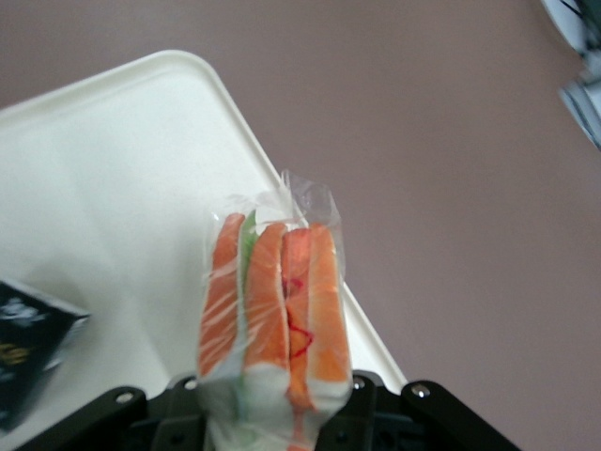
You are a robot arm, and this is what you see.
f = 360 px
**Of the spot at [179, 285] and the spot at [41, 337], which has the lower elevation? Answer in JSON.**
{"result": "spot at [179, 285]"}

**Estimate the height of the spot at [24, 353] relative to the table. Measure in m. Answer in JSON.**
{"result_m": 0.048}

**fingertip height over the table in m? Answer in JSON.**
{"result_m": 0.127}

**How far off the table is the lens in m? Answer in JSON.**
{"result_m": 0.286}

